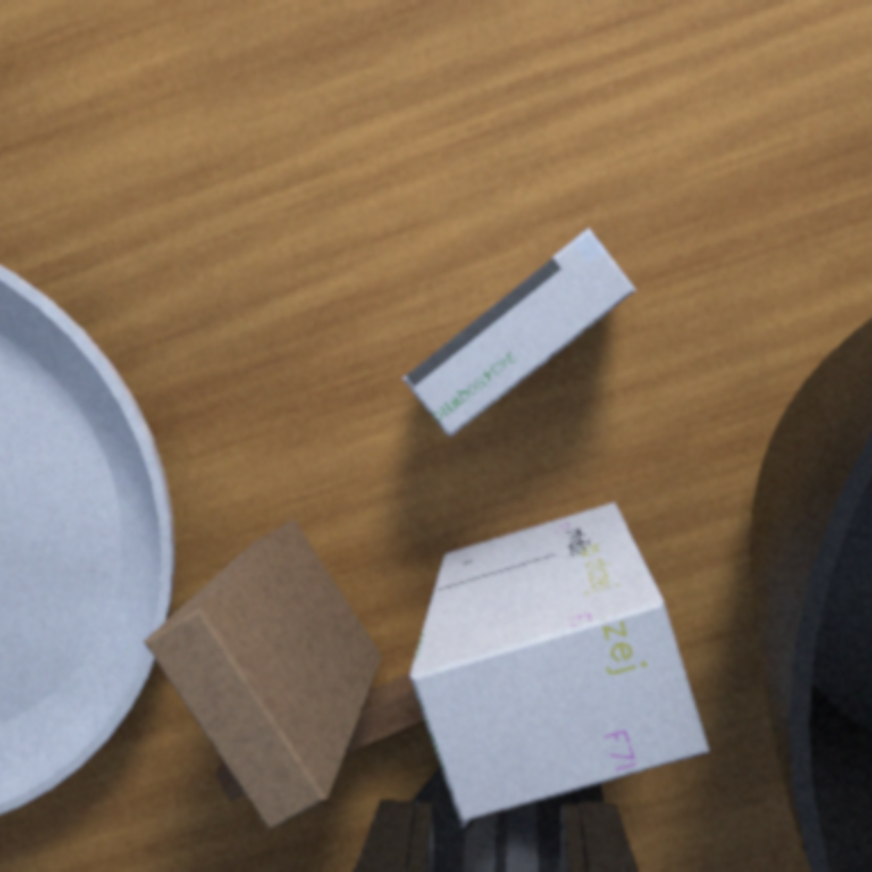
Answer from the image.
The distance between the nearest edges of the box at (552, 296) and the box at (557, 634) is 3.8 cm.
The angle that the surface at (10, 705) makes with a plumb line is 89°.
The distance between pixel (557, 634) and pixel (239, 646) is 7.0 cm.
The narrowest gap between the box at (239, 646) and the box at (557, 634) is 2.8 cm.
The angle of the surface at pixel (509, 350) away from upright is 90°.
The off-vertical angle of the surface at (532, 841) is 0°.
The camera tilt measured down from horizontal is 80°.
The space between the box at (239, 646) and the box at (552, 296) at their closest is 5.8 cm.
